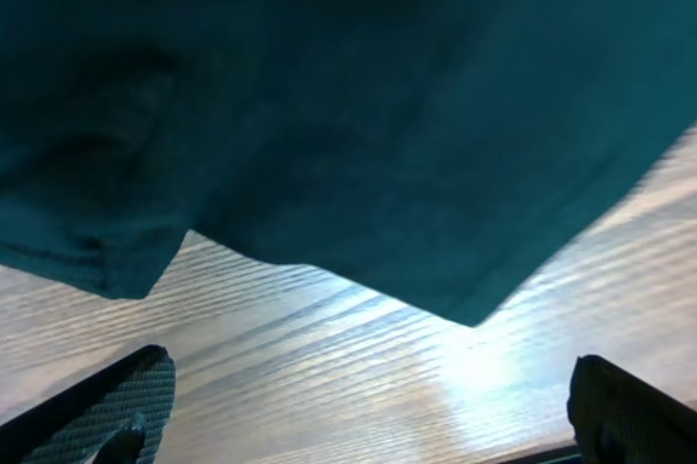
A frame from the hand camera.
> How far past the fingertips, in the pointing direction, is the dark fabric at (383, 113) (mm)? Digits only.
57
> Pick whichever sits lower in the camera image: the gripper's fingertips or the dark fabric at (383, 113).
the gripper's fingertips
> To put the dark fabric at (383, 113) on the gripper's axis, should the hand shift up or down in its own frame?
up
